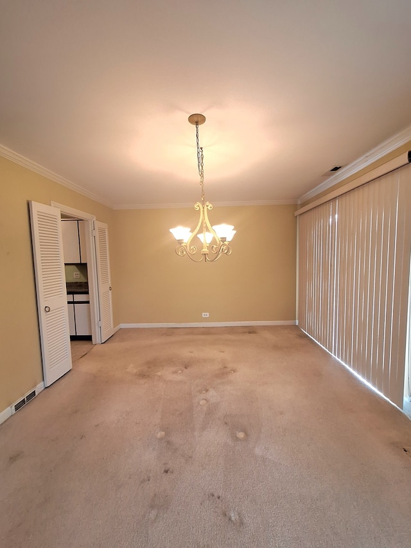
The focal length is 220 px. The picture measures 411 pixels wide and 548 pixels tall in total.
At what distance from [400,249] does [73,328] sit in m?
4.82

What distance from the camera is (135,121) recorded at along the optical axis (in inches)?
68.4

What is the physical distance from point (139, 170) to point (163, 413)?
2695 mm

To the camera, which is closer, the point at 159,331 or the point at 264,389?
the point at 264,389

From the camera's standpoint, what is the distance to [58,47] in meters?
1.12

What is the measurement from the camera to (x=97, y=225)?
3840 mm

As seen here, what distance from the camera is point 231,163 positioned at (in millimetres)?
2592

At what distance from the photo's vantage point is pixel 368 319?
2.46 metres

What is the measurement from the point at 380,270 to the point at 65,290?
367cm

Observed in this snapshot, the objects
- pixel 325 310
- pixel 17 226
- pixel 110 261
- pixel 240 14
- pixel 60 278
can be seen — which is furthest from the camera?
pixel 110 261

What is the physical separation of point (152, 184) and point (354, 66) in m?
2.60

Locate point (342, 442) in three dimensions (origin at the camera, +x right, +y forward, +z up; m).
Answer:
(1.07, 1.74, -1.32)

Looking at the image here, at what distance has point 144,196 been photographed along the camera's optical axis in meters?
3.97

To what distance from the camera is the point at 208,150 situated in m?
2.25

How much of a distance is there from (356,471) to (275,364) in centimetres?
151

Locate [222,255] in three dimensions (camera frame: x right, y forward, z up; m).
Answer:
(0.35, 4.52, 0.38)

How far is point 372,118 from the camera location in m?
1.77

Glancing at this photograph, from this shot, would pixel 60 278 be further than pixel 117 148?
Yes

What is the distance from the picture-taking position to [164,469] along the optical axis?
1544mm

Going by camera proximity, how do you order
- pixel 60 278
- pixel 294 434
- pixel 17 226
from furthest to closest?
1. pixel 60 278
2. pixel 17 226
3. pixel 294 434

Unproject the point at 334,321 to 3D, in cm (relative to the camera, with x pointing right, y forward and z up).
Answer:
(183, 315, -67)

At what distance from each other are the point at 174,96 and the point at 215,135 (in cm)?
56

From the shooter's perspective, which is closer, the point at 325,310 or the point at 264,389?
the point at 264,389
